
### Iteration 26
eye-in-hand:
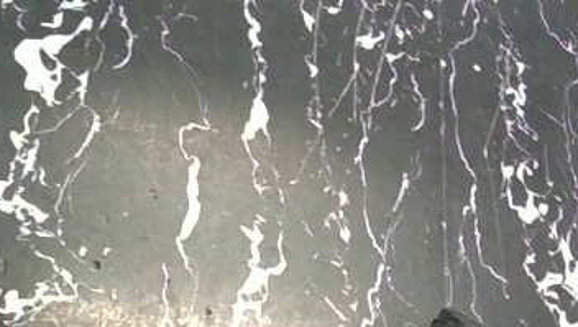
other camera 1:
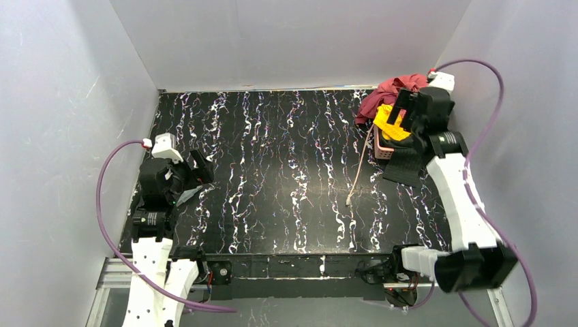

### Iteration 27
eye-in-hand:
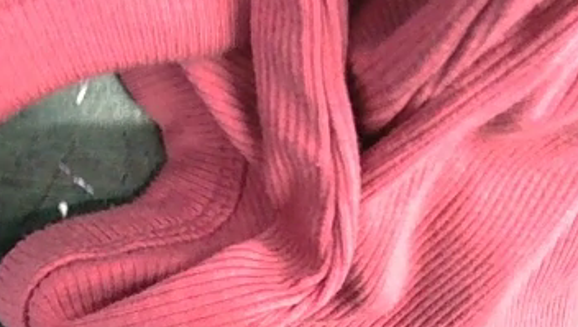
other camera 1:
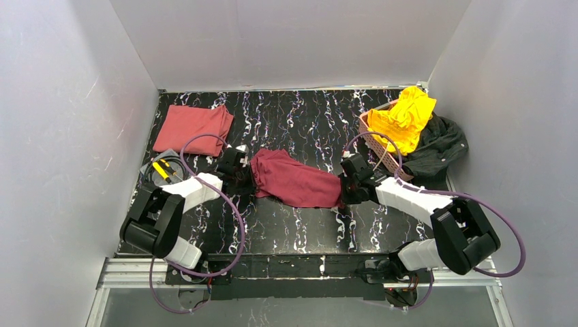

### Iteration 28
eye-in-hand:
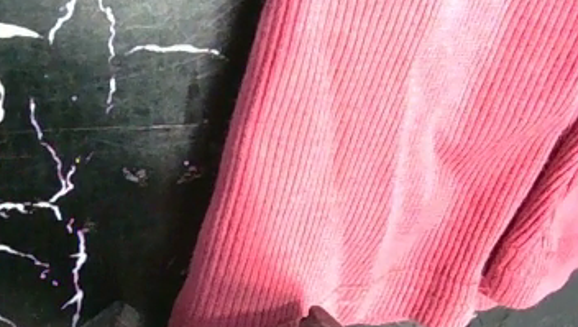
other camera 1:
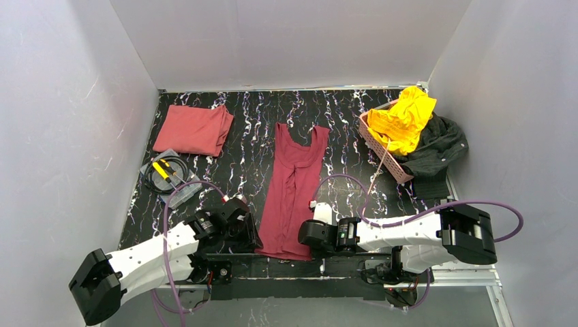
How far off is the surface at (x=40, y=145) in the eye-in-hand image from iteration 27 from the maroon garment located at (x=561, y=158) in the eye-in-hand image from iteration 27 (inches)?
roughly 3.5 in
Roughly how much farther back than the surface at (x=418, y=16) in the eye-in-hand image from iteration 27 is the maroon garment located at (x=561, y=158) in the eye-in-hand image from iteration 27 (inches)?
roughly 0.9 in
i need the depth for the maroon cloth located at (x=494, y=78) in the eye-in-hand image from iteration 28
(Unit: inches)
roughly 6.1 in
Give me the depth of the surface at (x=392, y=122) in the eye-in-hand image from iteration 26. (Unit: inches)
roughly 18.0 in
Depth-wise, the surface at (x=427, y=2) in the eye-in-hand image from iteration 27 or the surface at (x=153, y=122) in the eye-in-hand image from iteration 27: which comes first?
the surface at (x=427, y=2) in the eye-in-hand image from iteration 27
